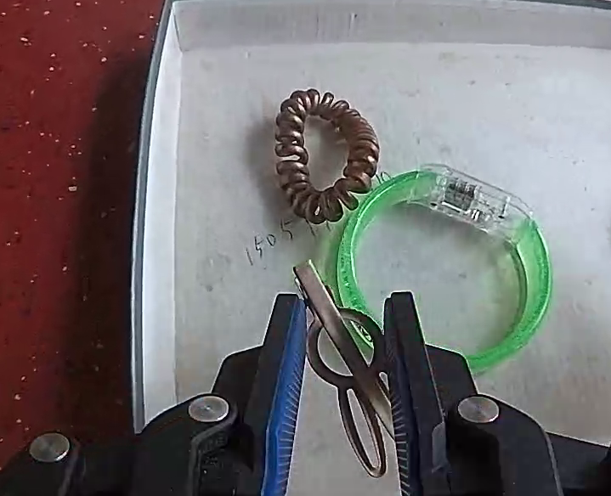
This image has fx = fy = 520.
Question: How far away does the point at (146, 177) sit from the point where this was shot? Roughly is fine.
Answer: Its depth is about 16 cm.

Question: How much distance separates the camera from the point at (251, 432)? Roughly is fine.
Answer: It's roughly 8 cm from the lens.

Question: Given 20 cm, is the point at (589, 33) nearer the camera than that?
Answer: no

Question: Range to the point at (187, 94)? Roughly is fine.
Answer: I'd say 22 cm.

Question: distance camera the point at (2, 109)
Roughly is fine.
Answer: Close to 22 cm.

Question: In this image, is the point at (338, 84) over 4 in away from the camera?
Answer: yes

